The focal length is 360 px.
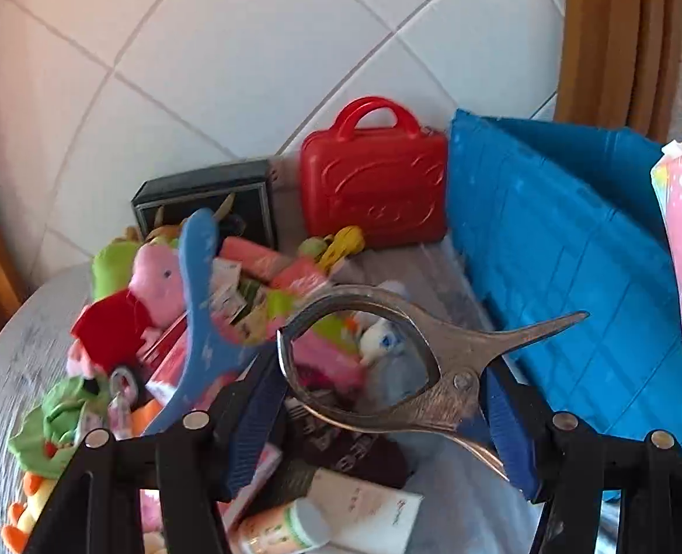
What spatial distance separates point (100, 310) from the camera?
0.337 metres

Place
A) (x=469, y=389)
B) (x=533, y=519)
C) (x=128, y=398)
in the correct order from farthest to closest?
(x=128, y=398) → (x=533, y=519) → (x=469, y=389)

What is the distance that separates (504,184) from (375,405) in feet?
0.934

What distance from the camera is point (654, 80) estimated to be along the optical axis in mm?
533

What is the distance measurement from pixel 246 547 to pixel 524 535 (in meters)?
0.266

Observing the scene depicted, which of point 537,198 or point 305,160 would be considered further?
point 305,160

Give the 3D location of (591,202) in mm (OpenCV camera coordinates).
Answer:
(201, -58, 234)

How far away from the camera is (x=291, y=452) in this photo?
12.90 inches

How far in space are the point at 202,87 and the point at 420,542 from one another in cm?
76.3

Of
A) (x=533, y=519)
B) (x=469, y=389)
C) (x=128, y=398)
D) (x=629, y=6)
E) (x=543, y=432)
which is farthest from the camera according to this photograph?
(x=629, y=6)

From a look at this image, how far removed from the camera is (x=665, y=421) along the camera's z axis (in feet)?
0.523

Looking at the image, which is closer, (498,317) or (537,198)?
(537,198)

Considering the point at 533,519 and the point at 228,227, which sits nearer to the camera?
the point at 533,519

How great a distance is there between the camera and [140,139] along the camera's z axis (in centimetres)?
59.9

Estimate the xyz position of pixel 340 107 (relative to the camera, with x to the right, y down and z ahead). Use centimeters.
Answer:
(-0.6, -33.9, 66.8)

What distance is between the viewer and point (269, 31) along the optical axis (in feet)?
1.783

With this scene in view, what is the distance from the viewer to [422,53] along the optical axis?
24.73 inches

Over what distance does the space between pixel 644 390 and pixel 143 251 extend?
0.510 meters

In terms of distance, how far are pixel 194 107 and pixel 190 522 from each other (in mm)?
707

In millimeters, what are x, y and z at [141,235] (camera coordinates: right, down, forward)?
(-369, -70, 585)

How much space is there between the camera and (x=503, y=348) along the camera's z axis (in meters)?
0.098

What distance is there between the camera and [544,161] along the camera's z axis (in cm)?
29.2

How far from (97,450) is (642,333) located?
0.976ft
